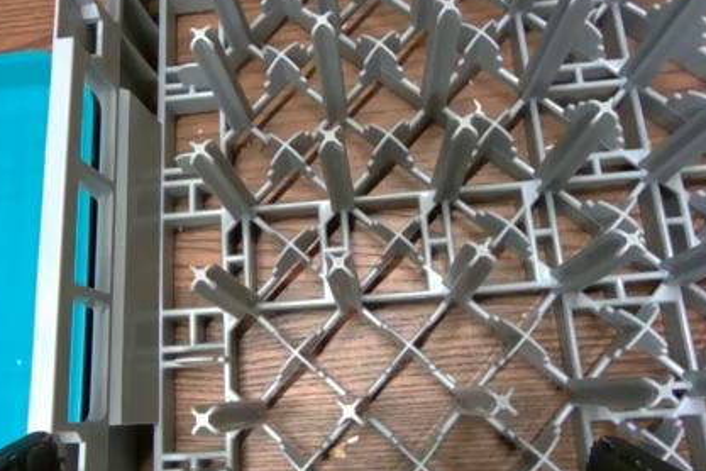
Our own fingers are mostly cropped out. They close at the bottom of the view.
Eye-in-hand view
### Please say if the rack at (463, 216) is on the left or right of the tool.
Going by the photo, right.

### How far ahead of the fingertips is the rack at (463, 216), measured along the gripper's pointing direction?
0.202 meters forward.

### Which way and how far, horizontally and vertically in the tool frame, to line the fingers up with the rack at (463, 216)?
Move 0.073 meters right and 0.026 meters down.

